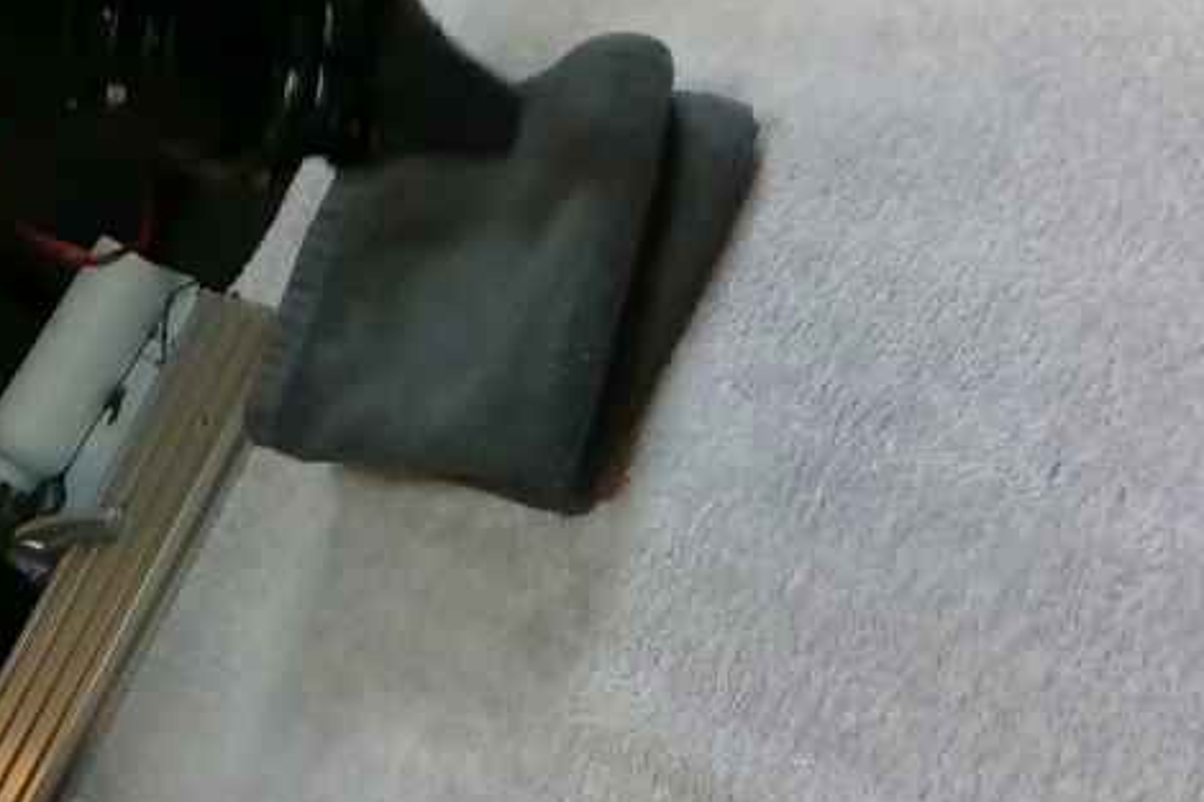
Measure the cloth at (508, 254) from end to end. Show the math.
Real span ~ 17.1 cm
Edges: (408, 473), (608, 38)
Span in pixels = sqrt((608 - 408)**2 + (473 - 38)**2) = 479 px
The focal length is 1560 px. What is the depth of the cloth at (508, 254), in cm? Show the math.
Depth = focal length * real span / span in pixels = 1560 * 17.1 / 479 = 55.7 cm
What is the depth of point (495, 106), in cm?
44.6
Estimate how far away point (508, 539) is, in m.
0.56
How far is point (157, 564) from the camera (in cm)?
69.1
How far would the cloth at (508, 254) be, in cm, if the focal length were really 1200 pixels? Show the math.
Depth = focal length * real span / span in pixels = 1200 * 17.1 / 479 = 42.8 cm
